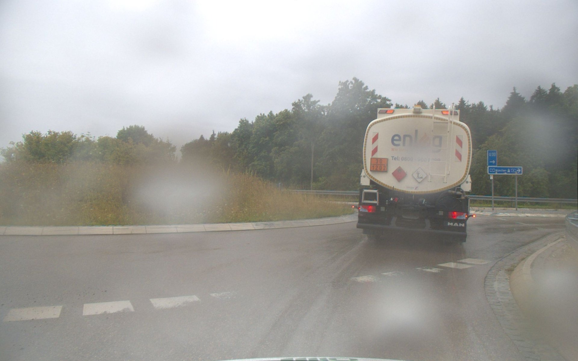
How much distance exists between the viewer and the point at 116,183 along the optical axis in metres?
14.7

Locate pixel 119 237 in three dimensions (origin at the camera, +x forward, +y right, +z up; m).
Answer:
(14.60, -5.24, -1.71)

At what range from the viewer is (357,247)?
1088 cm

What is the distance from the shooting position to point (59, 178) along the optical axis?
53.5ft

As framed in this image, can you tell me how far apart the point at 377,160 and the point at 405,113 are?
1.18 meters

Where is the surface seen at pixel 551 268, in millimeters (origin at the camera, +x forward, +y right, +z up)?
(7765, 4122, -1386)

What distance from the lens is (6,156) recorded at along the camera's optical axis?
2185 cm

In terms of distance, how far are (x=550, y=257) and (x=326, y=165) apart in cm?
484

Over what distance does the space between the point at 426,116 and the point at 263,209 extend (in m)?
6.61

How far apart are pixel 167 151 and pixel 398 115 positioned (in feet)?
25.4

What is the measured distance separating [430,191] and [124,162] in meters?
9.12

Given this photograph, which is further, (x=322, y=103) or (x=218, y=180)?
(x=218, y=180)

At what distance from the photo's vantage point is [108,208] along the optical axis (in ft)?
47.9

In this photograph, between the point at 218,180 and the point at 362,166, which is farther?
the point at 218,180

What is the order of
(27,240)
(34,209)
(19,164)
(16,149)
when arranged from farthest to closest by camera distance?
(16,149)
(19,164)
(34,209)
(27,240)

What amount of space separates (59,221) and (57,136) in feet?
29.7

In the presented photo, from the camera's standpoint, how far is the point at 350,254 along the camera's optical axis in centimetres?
1066

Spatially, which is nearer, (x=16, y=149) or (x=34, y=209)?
(x=34, y=209)

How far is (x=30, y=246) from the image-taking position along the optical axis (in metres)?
9.84

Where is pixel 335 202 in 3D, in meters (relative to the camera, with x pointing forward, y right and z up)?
(11.17, 0.96, -0.56)

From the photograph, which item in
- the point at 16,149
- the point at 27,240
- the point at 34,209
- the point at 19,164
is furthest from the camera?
the point at 16,149

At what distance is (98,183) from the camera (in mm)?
14493

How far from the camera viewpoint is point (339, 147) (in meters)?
11.2
